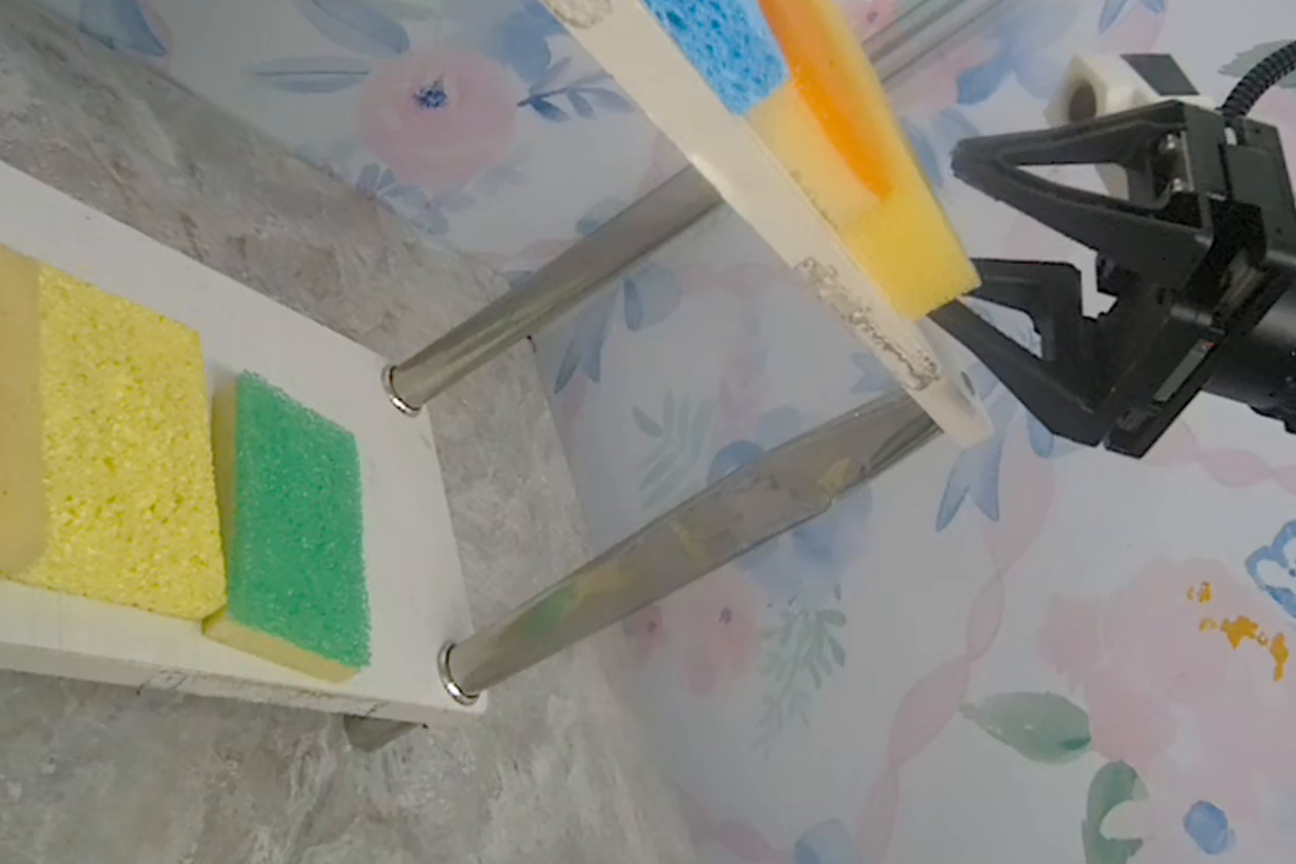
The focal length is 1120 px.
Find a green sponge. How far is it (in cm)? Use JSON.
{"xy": [292, 477], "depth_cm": 48.7}
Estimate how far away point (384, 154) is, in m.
0.86
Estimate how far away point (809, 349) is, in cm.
95.8
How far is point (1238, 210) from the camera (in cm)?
35.1
